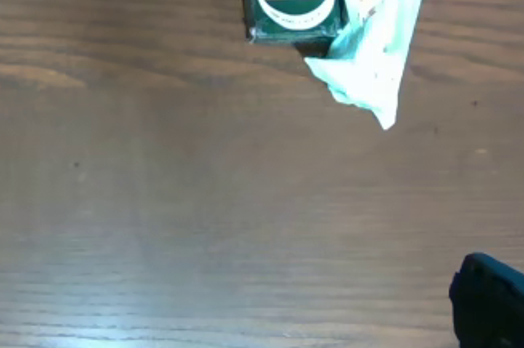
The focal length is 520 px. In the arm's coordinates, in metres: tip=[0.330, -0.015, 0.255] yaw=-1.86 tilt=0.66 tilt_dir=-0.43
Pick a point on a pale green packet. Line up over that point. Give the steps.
Pale green packet: at (361, 69)
Spot straight below the gripper: (152, 225)
Gap right in the picture ≈ 0.135 m
Gap up in the picture ≈ 0.105 m
Picture right, in the arm's axes = (cos(yaw), sin(yaw)) = (cos(-1.86), sin(-1.86)) = (-0.285, -0.958)
Picture up, in the arm's axes = (-sin(yaw), cos(yaw)) = (0.958, -0.285)
Move = gap right * picture right + gap up * picture up = 0.135 * (-0.285, -0.958) + 0.105 * (0.958, -0.285) = (0.062, -0.159) m
Target = tip + move = (0.330, -0.015) + (0.062, -0.159) = (0.392, -0.174) m
Length of the move = sqrt(0.062^2 + (-0.159)^2) = 0.171 m
Already lined up (within 0.02 m)? 0.171 >= 0.02, so no
